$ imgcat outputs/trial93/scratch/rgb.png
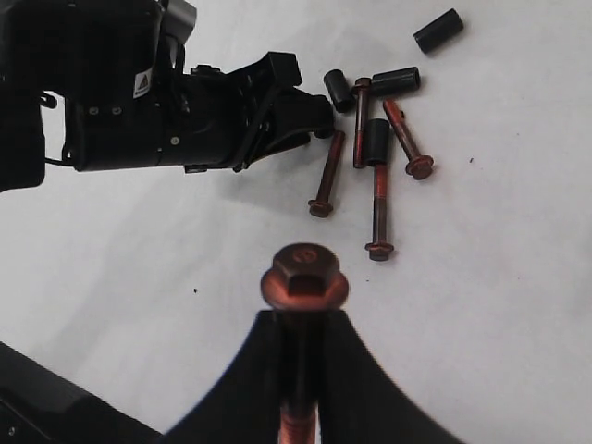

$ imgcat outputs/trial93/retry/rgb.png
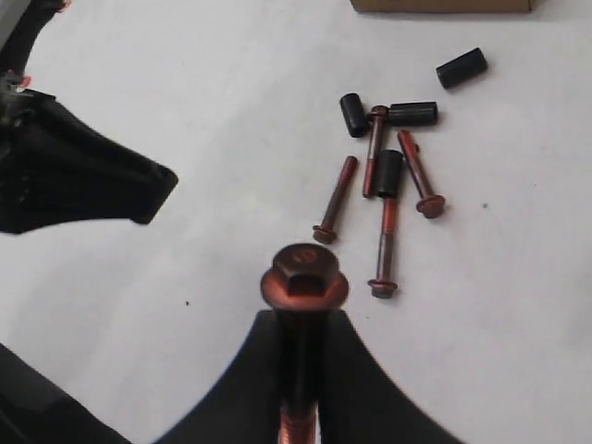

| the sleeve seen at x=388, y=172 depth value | 13.0 inches |
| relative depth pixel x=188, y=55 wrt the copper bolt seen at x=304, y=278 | 16.0 inches |
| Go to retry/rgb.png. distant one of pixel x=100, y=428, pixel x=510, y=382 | pixel x=100, y=428 |
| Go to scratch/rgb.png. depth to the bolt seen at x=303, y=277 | 3.8 inches |
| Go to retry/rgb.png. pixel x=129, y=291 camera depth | 17.0 inches |
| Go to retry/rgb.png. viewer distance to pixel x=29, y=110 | 7.0 inches |
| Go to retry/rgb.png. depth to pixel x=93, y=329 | 17.2 inches |
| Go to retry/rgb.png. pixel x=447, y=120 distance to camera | 13.3 inches |
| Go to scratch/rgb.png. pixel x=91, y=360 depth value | 17.5 inches |
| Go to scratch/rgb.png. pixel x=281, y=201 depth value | 15.3 inches |
